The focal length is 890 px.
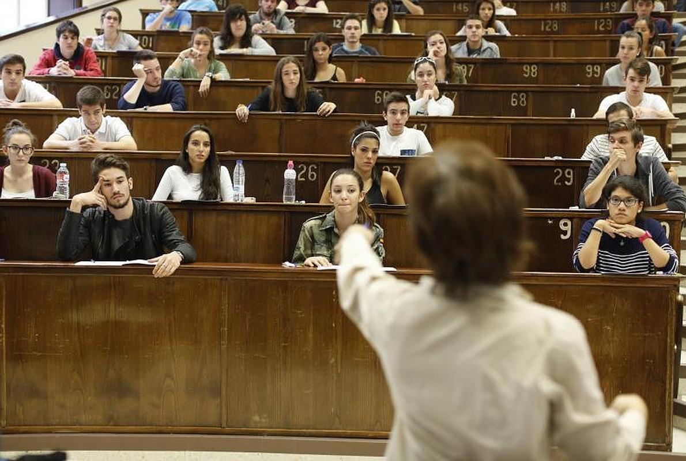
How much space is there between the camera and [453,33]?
6.65 meters

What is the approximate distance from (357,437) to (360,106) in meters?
2.55

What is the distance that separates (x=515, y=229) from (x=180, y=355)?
2111 millimetres

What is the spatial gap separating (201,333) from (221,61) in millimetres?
2934

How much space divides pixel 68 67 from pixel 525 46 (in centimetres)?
305

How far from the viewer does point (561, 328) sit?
1.03 meters

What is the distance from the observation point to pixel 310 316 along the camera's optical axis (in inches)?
116

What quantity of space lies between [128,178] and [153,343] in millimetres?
675

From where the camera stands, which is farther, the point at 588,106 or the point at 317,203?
the point at 588,106

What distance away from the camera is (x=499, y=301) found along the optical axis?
1036 mm

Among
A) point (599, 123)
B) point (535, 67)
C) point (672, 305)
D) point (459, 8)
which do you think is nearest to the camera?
point (672, 305)

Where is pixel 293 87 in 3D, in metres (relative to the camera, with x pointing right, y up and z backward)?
(-0.26, 0.76, -4.71)

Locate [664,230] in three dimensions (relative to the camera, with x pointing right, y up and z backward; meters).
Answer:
(1.17, 0.00, -3.23)

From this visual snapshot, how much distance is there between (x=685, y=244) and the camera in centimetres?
427

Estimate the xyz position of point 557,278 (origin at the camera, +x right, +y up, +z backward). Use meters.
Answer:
(0.70, -0.16, -2.90)

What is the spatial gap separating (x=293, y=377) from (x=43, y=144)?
7.18ft

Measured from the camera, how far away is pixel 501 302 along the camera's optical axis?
3.40ft

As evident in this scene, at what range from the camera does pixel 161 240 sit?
3271 millimetres

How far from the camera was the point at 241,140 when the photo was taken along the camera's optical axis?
4.55 m

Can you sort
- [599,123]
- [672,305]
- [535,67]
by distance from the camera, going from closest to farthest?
[672,305], [599,123], [535,67]

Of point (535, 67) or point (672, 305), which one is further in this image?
point (535, 67)

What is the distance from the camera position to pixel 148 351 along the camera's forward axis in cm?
294
